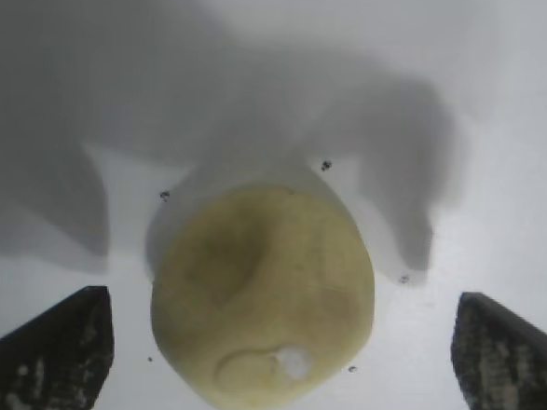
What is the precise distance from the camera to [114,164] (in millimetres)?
136

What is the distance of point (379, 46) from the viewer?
12.5 centimetres

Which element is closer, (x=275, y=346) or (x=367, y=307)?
(x=275, y=346)

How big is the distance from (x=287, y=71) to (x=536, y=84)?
0.066 m

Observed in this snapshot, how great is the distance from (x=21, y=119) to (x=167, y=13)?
0.050 meters

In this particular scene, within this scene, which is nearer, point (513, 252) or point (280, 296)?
point (280, 296)

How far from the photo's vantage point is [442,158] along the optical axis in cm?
13.4

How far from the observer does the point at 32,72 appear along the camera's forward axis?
0.425 feet

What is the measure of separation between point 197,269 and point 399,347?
0.072 metres

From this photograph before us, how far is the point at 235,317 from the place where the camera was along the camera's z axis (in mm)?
112

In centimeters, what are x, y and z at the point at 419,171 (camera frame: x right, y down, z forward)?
(4.2, -0.9, 13.5)

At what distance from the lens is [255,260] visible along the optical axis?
0.388ft

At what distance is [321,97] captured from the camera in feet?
0.425

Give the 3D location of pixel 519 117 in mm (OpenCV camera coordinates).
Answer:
(67, -24, 129)

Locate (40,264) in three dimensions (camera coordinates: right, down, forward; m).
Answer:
(-0.070, 0.018, 0.146)

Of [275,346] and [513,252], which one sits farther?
[513,252]

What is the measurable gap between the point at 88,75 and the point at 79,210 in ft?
0.126

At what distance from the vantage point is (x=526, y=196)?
0.446ft

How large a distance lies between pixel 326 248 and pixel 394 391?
6.5cm

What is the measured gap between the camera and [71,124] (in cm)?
13.3

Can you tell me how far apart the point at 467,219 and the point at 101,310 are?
0.102 m
